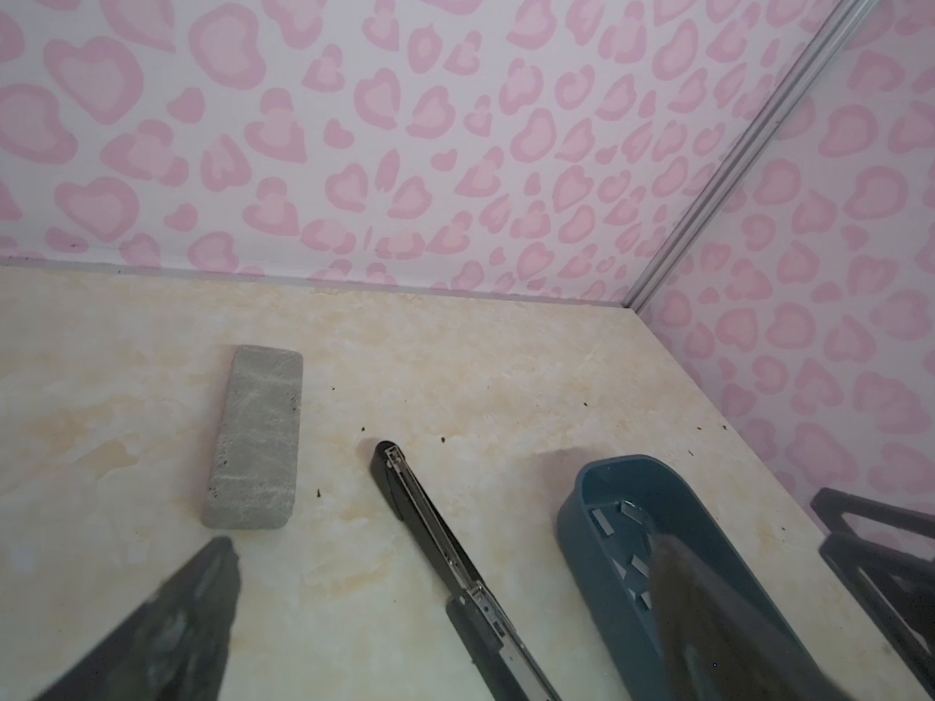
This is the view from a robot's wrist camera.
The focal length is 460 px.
the grey speckled block major axis length = 159 millimetres
farther item, the grey speckled block vs the blue tray = the blue tray
the grey speckled block width = 65 millimetres
